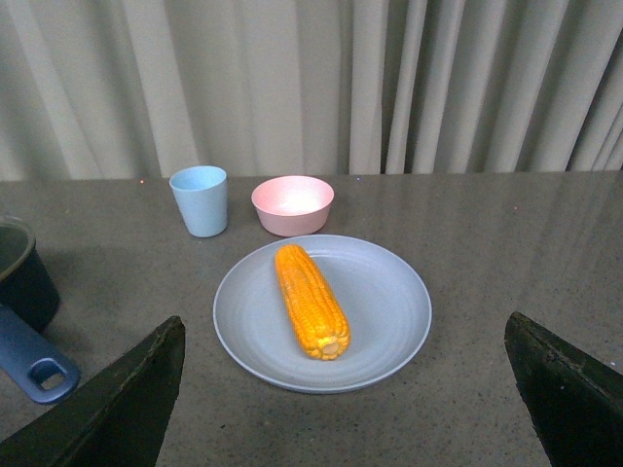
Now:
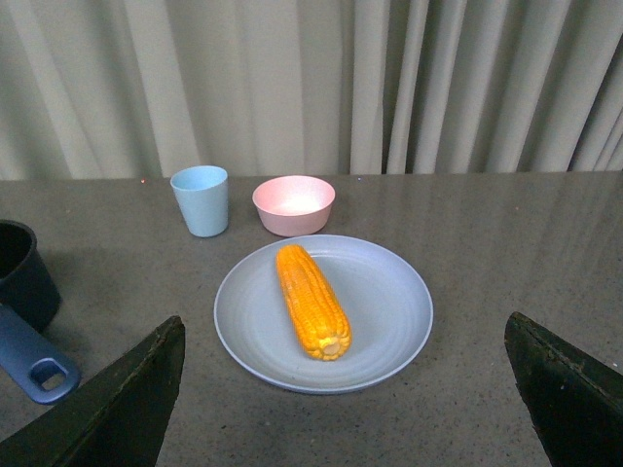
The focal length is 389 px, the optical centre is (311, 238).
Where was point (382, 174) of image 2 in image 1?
[380, 174]
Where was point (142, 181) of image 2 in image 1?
[141, 181]
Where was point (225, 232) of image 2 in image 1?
[224, 232]
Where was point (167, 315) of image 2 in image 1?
[167, 315]
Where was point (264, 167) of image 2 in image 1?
[263, 168]
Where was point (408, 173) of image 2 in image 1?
[407, 173]
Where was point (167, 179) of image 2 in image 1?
[166, 179]
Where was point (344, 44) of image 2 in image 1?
[342, 44]
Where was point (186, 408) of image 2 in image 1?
[185, 407]
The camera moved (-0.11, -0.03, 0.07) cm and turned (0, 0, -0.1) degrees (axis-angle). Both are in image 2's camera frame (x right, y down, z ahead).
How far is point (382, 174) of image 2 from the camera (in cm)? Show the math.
Same point in image 1: (380, 174)
Lens distortion: small
Without the rotation = (380, 174) rotated by (0, 0, 0.1) degrees = (380, 174)
Parallax in x = 380 − 382 = -2 px, too small to triangulate
Depth by eye ≈ 72.9 cm
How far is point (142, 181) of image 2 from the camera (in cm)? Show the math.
Same point in image 1: (141, 181)
Lens distortion: small
Without the rotation = (141, 181) rotated by (0, 0, 0.1) degrees = (141, 181)
Parallax in x = 141 − 142 = -1 px, too small to triangulate
Depth by eye ≈ 71.0 cm
